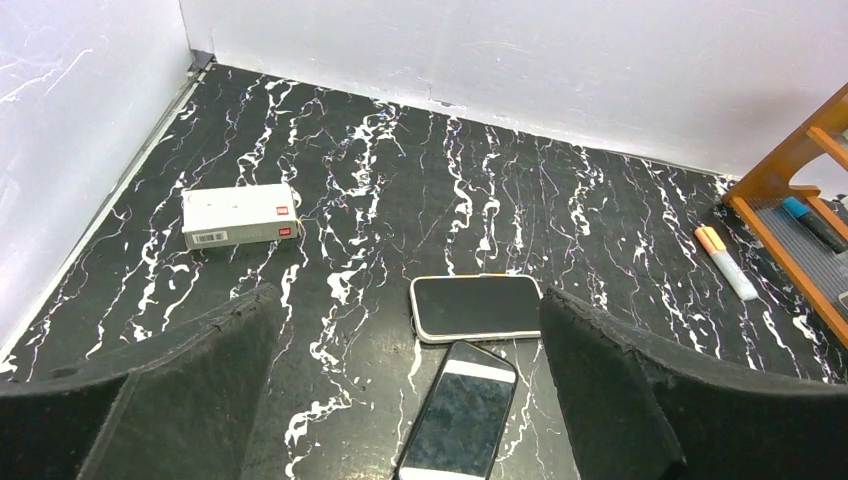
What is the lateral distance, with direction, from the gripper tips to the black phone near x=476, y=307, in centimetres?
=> right: 6.7
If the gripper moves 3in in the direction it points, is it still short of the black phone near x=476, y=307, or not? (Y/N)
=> Y
